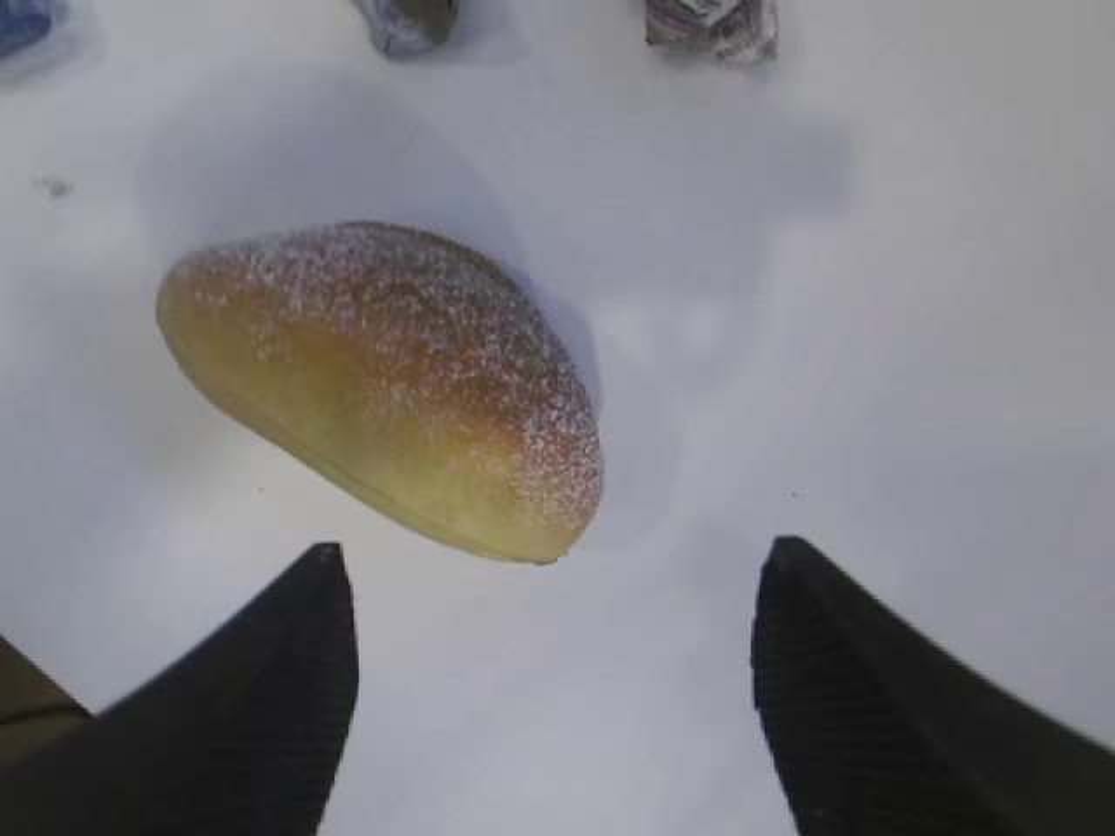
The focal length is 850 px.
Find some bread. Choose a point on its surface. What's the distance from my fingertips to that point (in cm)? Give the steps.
Where the fingertips would meet: at (552, 564), depth ≈ 12.1 cm
Bread: at (377, 349), depth ≈ 17.8 cm
Forward = object depth − fingertip depth = 17.8 − 12.1 = 5.7 cm
Right of the fingertips ≈ -3.7 cm
Down from the fingertips ≈ -3.3 cm
Total distance = √(forward² + right² + down²) = √(5.7² + (-3.7)² + (-3.3)²) = 7.6 cm
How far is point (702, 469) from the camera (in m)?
0.27
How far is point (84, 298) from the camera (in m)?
0.22
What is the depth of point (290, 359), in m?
0.18
